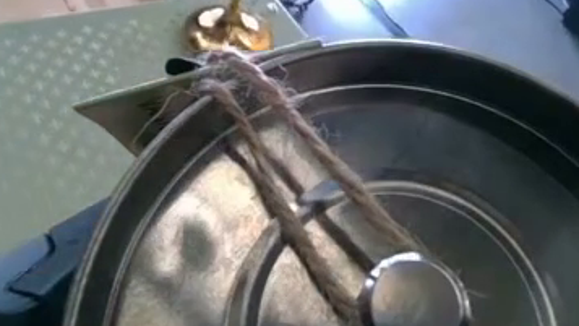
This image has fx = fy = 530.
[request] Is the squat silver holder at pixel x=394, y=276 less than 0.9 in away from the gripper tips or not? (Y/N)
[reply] N
